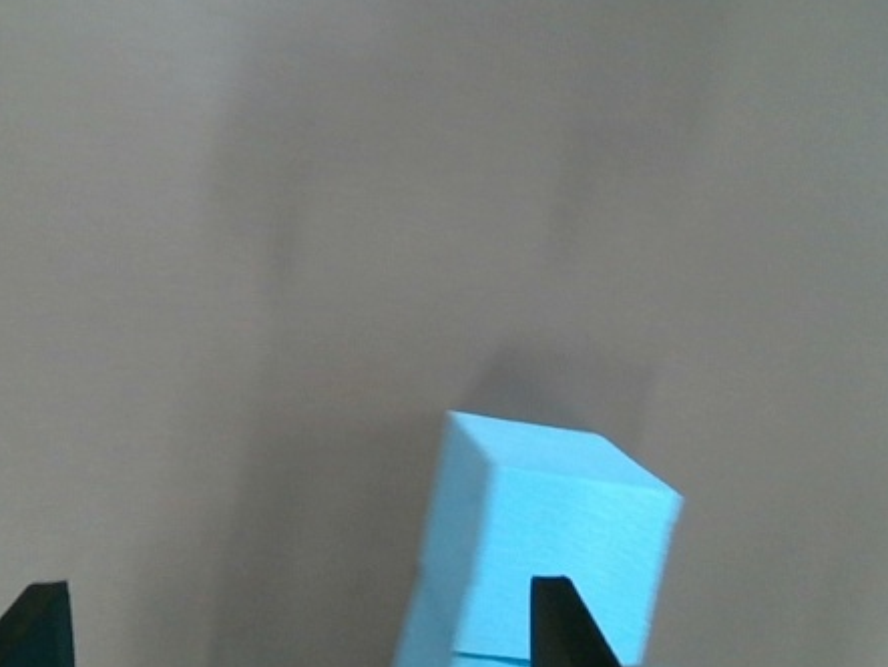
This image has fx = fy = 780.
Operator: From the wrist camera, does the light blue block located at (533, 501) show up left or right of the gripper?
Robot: right
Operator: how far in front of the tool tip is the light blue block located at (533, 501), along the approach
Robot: Approximately 64mm.
